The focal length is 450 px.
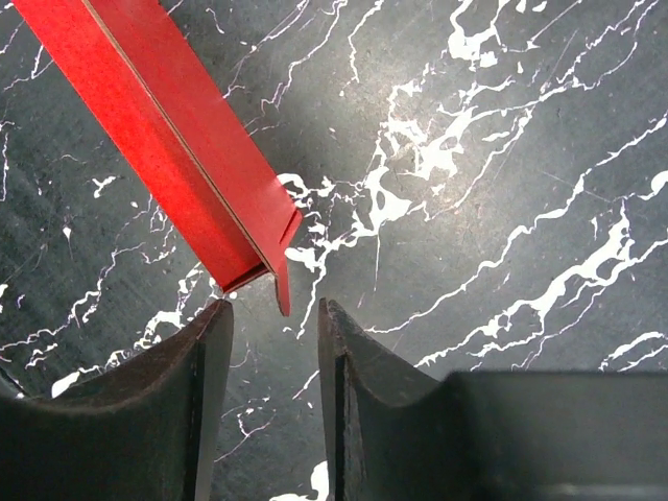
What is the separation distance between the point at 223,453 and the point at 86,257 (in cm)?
14.4

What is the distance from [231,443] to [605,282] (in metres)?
0.23

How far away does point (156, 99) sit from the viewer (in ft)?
0.43

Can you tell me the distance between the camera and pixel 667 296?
0.819ft

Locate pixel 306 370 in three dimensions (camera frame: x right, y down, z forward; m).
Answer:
(-0.017, 0.069, 0.259)

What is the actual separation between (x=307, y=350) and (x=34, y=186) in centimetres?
17.4

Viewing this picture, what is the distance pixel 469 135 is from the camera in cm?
22.8

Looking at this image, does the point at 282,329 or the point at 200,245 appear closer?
the point at 200,245

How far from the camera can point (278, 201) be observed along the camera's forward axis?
20.4 cm

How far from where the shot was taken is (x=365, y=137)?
22.7cm

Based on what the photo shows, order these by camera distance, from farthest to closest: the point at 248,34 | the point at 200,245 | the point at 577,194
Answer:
the point at 577,194 → the point at 248,34 → the point at 200,245

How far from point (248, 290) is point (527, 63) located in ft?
0.58

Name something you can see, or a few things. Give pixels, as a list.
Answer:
- box (166, 136)

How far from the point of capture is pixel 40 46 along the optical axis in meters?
0.21

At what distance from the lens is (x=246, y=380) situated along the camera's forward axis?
0.854ft

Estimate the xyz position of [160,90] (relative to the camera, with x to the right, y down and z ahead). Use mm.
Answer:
(-55, -50, 138)

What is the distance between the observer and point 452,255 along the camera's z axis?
24.3cm

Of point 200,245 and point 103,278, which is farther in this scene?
point 103,278
